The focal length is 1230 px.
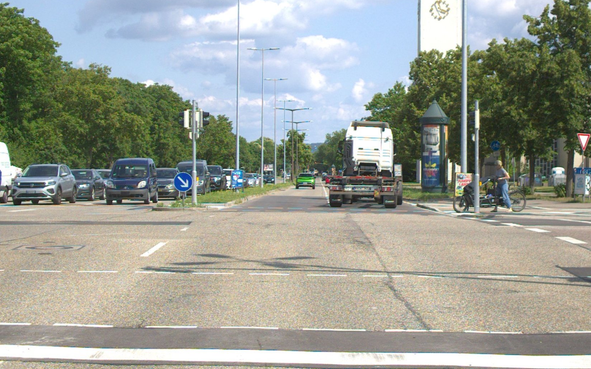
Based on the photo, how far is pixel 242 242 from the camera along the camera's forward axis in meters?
20.2

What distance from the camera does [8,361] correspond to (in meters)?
8.65

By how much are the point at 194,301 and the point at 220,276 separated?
92.6 inches

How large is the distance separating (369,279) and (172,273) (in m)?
2.42

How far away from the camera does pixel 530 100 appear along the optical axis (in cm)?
5927

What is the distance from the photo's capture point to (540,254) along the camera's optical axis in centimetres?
1830

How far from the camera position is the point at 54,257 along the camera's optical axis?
16993mm

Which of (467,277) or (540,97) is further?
(540,97)

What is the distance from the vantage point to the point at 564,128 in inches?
2677

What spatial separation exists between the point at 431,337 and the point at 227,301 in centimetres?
297

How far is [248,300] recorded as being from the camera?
12545mm

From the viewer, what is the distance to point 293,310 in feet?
38.9

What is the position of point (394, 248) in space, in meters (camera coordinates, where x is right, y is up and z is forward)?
(1.56, -1.00, 19.40)

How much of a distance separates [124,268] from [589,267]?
20.3 ft

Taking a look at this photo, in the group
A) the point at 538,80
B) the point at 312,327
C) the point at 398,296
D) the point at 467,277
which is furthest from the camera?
the point at 538,80

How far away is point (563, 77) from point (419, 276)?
46.0m

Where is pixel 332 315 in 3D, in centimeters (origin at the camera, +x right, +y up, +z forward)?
(35, -122, 1160)

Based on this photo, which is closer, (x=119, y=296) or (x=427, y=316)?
(x=427, y=316)

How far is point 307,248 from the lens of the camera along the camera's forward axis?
19.1m

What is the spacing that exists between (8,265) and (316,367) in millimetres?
8060

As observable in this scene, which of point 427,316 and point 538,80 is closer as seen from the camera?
point 427,316

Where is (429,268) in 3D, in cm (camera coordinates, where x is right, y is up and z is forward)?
(177, -110, 1632)

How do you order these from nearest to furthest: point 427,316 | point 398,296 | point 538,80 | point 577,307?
point 427,316
point 577,307
point 398,296
point 538,80
